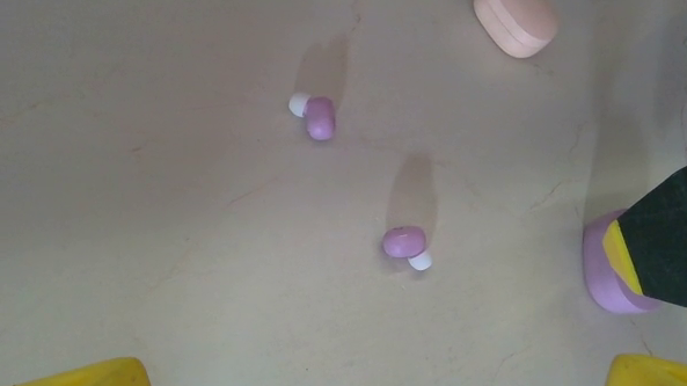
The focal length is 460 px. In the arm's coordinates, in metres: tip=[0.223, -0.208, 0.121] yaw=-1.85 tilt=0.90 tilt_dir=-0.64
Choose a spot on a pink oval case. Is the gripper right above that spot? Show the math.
Pink oval case: pixel (515, 11)
Spot straight below the gripper: (272, 384)
Offset right in the image ≈ 0.129 m
Offset up in the image ≈ 0.215 m
Image right, in the arm's axes = (cos(yaw), sin(yaw)) = (cos(-1.85), sin(-1.85)) = (-0.276, -0.961)
Image up, in the arm's axes = (-sin(yaw), cos(yaw)) = (0.961, -0.276)
Move = offset right × image right + offset up × image up = 0.129 × (-0.276, -0.961) + 0.215 × (0.961, -0.276) = (0.171, -0.183) m
Target = tip + move = (0.223, -0.208) + (0.171, -0.183) = (0.394, -0.391) m
Distance to move = √(0.171² + (-0.183)²) = 0.250 m
Lined up (within 0.02 m)? 0.250 ≥ 0.02, so no
